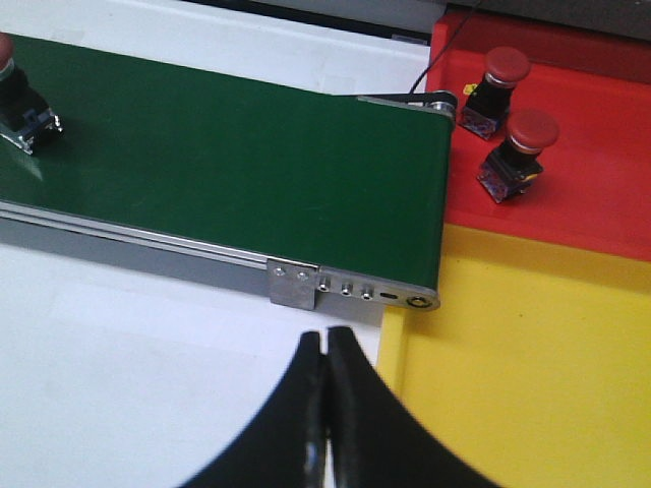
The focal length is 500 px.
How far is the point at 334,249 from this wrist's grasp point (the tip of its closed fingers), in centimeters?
21.0

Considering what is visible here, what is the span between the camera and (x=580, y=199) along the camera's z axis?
44.0cm

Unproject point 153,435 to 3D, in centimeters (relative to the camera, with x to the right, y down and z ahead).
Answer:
(-11.0, 13.2, 32.8)

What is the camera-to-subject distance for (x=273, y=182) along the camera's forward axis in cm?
35.0

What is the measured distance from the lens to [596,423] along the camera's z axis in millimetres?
343

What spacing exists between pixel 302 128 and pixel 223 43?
0.202 m

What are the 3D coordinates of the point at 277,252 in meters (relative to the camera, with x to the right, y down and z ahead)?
(-0.029, 0.013, 0.322)

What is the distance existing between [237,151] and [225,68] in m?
0.176

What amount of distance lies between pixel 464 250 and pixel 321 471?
0.357 m

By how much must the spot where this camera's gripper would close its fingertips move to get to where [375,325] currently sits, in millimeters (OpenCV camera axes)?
(37, 38, 258)

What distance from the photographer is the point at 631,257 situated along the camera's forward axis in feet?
1.235

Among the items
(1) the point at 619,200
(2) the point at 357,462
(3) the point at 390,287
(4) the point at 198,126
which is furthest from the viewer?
(1) the point at 619,200

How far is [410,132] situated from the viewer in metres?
0.379

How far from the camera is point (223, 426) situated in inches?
13.10

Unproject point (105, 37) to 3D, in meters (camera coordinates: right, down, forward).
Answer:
(-0.219, -0.197, 0.510)

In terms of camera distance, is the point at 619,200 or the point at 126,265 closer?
the point at 126,265

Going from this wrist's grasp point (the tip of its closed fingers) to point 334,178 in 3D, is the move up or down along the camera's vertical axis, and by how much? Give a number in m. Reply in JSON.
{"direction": "up", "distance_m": 0.070}

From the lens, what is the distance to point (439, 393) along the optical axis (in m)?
0.349

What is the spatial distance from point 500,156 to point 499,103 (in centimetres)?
6.0

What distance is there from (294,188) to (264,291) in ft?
0.287

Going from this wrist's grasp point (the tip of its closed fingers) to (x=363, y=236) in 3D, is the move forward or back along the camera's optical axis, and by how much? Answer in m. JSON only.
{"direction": "forward", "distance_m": 0.215}

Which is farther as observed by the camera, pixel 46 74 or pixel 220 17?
pixel 220 17

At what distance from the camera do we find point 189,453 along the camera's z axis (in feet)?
1.062

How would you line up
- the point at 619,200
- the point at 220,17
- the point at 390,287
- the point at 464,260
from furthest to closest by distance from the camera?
the point at 220,17 > the point at 619,200 > the point at 464,260 > the point at 390,287

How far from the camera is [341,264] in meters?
0.320

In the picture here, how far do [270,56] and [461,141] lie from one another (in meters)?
0.210

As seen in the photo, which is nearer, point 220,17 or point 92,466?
point 92,466
